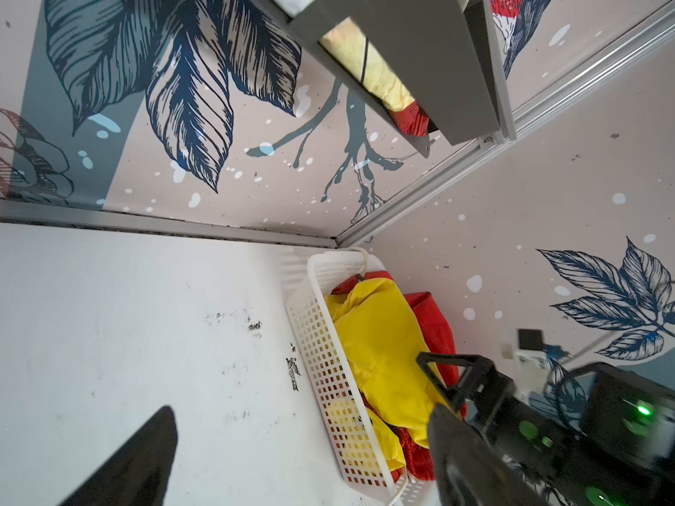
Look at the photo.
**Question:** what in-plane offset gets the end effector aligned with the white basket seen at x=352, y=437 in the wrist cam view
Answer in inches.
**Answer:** right: 2.9 inches, down: 12.1 inches

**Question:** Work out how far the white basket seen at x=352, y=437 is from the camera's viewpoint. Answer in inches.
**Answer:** 15.8 inches

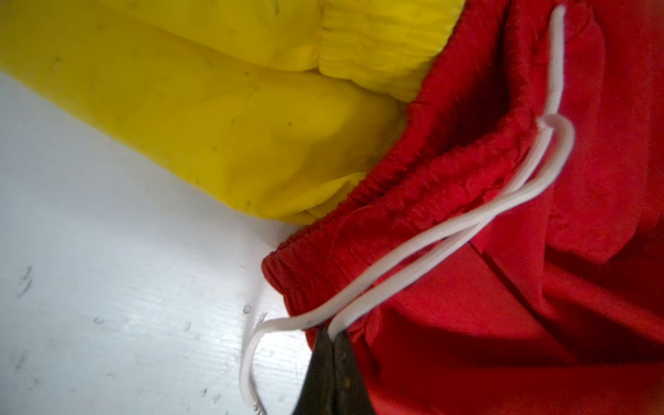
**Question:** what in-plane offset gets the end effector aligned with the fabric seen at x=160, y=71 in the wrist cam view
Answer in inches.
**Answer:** left: 2.3 inches, up: 3.5 inches

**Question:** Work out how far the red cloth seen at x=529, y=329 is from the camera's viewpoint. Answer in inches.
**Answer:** 5.4 inches

